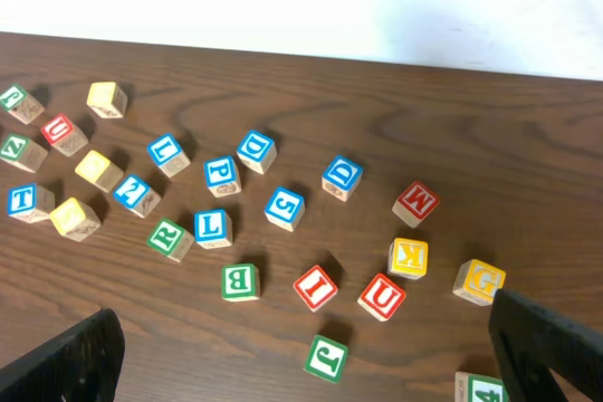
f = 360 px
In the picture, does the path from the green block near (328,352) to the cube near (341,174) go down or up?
up

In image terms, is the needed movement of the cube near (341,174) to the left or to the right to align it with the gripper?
left

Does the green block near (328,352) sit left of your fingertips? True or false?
false

